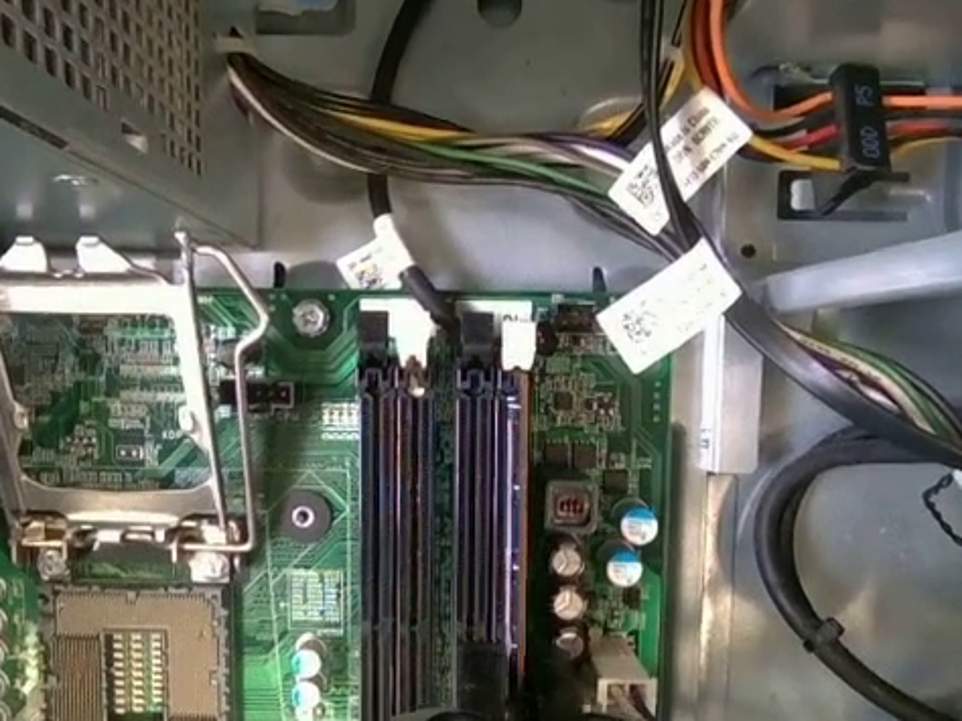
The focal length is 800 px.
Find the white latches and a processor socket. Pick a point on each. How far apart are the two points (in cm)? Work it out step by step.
White latches: at (406, 340), depth ≈ 15.8 cm
Processor socket: at (130, 677), depth ≈ 18.0 cm
Difference across the image ≈ 9.8 cm
Depth difference = 18.0 - 15.8 = 2.2 cm
Distance = √(difference across the image² + depth difference²) = √(9.8² + 2.2²) = 10.0 cm
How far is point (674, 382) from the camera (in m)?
0.182
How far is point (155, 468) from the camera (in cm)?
17.6
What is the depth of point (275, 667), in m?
0.181
